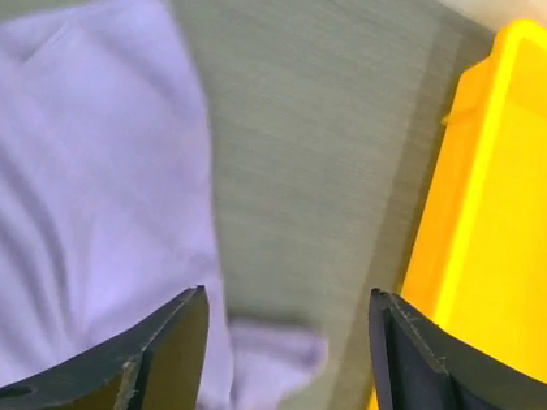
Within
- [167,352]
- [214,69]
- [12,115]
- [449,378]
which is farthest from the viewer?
[214,69]

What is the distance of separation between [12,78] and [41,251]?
0.092 m

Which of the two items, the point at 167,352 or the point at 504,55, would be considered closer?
the point at 167,352

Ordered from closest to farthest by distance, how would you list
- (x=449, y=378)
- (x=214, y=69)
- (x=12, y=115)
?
(x=449, y=378)
(x=12, y=115)
(x=214, y=69)

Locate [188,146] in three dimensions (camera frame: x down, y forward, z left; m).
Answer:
(-0.034, 0.305, 0.050)

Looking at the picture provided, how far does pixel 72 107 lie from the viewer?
0.286 metres

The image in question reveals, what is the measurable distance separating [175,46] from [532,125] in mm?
275

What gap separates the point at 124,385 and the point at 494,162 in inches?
14.13

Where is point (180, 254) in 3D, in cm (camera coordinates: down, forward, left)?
(2.9, 29.8, 5.4)

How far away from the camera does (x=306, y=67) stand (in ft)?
1.099

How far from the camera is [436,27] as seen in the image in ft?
1.222

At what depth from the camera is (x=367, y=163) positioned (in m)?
0.344

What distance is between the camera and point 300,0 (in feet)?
1.107

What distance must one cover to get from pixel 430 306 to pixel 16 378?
0.747 ft

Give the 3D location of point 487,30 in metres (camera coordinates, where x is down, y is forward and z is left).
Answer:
(-0.133, 0.389, -0.163)

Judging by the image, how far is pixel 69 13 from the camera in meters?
0.290

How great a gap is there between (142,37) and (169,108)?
43 millimetres

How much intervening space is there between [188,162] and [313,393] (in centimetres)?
16.4

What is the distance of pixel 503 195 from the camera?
379 millimetres

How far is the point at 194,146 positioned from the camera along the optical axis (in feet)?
1.004

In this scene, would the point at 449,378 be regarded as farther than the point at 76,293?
No

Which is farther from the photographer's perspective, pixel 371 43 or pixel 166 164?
pixel 371 43

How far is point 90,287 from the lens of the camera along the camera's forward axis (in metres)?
0.280
